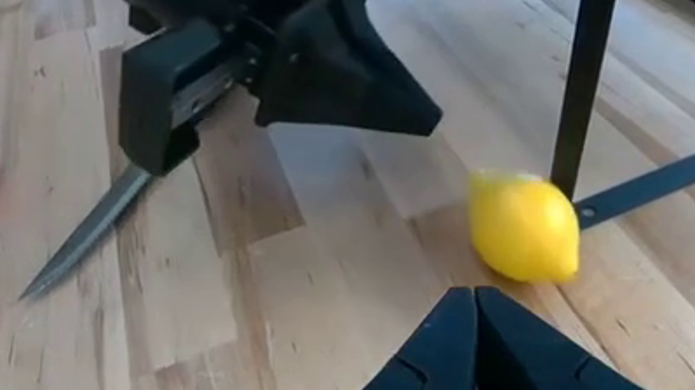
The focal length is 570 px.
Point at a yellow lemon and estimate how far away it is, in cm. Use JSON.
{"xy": [523, 211], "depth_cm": 23.3}
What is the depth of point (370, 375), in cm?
22.4
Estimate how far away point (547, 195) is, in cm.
23.6
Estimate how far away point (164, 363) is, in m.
0.230
